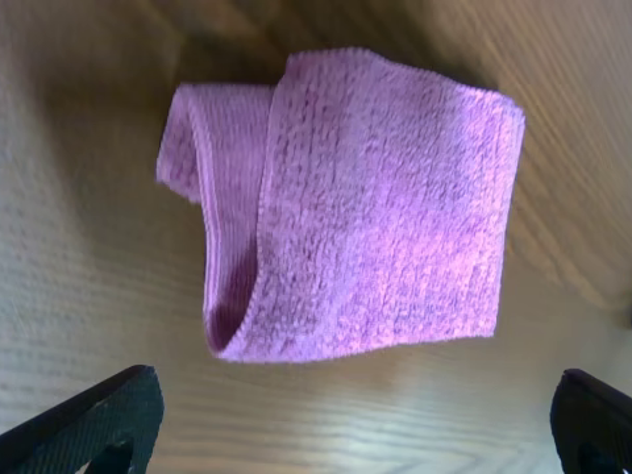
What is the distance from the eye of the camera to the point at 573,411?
8.2 cm

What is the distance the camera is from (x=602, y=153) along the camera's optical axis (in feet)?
1.089

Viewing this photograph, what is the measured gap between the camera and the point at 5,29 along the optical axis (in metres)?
0.127

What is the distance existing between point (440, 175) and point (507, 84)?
0.115 m

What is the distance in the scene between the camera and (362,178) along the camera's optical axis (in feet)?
0.518

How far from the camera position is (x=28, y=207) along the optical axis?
144mm

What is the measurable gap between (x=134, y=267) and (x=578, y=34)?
0.971 ft

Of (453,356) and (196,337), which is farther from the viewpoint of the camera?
(453,356)

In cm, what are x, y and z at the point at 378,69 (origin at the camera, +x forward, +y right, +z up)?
(14.5, 2.2, 5.8)

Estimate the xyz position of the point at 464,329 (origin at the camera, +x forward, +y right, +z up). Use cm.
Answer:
(20.2, 7.2, -4.5)

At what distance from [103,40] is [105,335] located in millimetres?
105

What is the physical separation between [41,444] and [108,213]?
0.105 metres

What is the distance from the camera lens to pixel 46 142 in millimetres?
141

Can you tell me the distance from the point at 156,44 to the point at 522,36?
0.658 feet

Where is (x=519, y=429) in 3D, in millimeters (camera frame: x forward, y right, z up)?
(426, 212, -201)

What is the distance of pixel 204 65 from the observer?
0.156 metres

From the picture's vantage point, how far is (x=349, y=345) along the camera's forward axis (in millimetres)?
178

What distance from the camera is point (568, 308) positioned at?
39.3cm

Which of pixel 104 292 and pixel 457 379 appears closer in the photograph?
pixel 104 292

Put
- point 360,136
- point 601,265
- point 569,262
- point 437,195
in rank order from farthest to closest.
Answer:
1. point 601,265
2. point 569,262
3. point 437,195
4. point 360,136

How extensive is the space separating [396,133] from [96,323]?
13.4cm

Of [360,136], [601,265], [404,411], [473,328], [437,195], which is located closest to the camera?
[360,136]

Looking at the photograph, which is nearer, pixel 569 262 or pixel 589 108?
pixel 589 108
